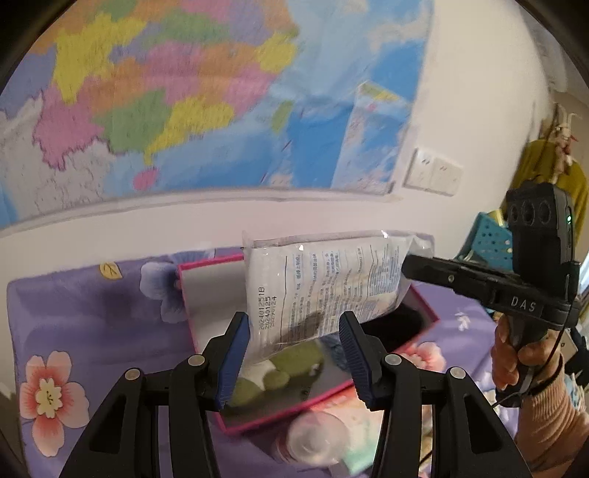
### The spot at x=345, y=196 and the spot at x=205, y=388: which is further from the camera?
The spot at x=345, y=196.

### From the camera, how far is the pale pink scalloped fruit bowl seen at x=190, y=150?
I can't see the pale pink scalloped fruit bowl here.

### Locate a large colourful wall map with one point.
x=184, y=92

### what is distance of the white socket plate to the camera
Approx. 41.9 centimeters.

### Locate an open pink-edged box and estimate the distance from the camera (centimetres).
x=423, y=313, 27.1 centimeters

